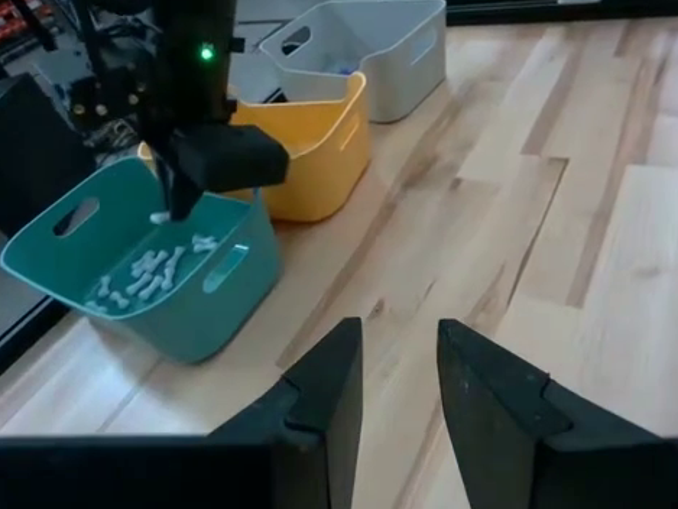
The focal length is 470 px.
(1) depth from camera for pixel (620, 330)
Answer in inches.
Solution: about 10.7 in
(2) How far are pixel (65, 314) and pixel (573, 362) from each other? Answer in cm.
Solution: about 42.2 cm
